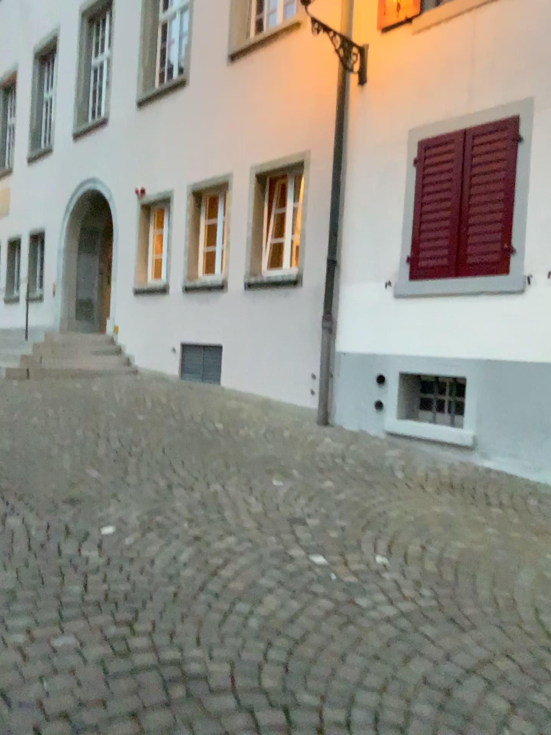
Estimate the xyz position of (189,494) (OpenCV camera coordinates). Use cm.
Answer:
(-62, 98, 443)

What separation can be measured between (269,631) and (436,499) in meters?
2.45

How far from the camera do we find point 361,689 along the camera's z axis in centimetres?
222

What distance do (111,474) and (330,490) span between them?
1.72 m

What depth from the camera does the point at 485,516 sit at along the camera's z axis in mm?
4312

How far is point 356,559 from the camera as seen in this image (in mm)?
3434

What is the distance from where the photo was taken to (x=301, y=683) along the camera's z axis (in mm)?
2225

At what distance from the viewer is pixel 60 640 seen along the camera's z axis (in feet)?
7.75

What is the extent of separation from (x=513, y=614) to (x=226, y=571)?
4.63 feet

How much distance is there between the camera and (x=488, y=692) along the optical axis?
2268 mm

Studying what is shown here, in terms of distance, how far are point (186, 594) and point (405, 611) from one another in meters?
1.02

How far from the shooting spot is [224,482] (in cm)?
474

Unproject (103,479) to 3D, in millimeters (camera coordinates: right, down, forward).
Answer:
(-1303, 914, 4637)

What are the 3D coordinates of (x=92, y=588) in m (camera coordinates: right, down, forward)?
(-0.85, 1.06, 2.83)

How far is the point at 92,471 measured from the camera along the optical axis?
15.9 ft

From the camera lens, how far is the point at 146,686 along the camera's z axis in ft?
6.95
